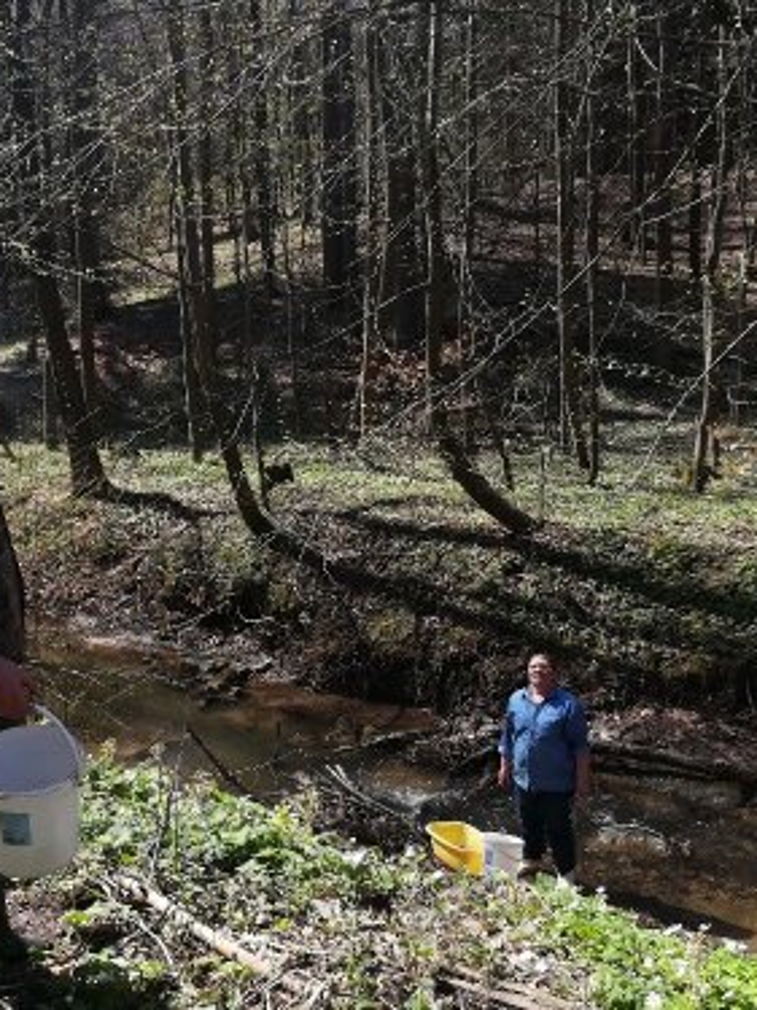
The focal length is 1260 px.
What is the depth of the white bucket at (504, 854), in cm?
803.1
